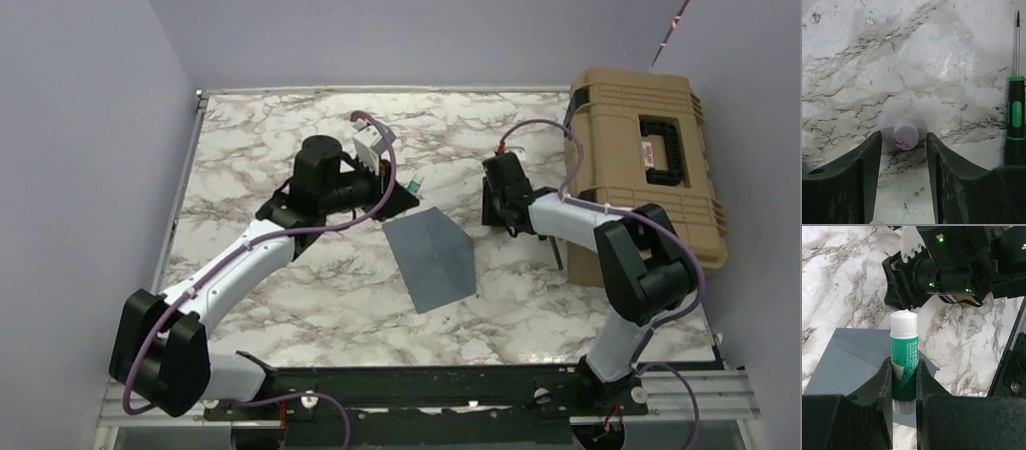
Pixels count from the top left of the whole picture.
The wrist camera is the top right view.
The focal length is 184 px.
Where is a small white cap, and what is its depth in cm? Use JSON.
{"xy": [906, 133], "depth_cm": 13.7}
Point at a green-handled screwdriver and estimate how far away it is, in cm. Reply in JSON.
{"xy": [1015, 110], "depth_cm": 14.5}
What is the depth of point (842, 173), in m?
0.073
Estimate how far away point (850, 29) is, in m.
0.142
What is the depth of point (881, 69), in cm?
14.8
